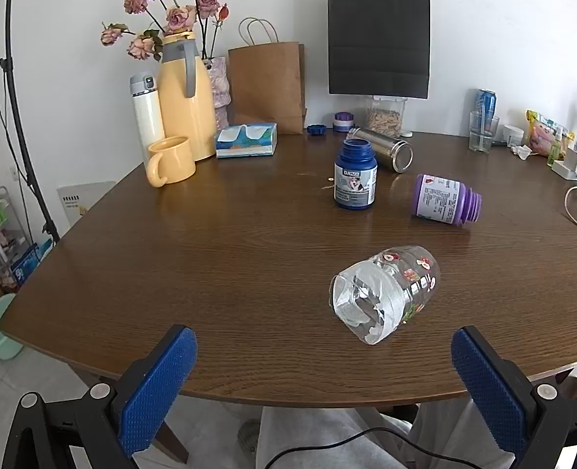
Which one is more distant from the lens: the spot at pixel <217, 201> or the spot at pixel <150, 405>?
the spot at pixel <217, 201>
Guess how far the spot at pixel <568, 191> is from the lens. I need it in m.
0.482 m
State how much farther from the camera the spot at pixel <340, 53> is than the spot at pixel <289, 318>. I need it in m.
0.340 m
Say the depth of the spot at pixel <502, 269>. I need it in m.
0.311 m
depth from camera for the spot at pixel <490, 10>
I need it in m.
0.544 m
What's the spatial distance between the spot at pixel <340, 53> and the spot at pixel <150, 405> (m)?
0.758 m
